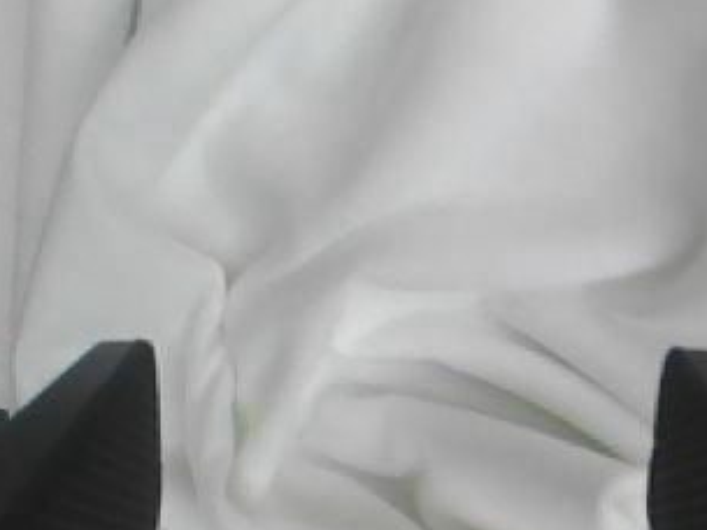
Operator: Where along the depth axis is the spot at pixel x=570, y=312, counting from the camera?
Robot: 19.1 centimetres
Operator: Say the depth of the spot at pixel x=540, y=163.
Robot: 17.5 centimetres
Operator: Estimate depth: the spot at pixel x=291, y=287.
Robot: 19.1 centimetres
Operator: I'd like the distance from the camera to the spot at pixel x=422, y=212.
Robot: 18.2 centimetres
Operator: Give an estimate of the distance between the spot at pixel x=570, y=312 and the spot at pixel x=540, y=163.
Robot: 2.9 centimetres
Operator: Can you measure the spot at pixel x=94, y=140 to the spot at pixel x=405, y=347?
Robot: 6.3 centimetres
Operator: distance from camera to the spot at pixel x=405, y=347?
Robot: 19.8 centimetres
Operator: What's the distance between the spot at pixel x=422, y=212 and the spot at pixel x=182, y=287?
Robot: 4.5 centimetres
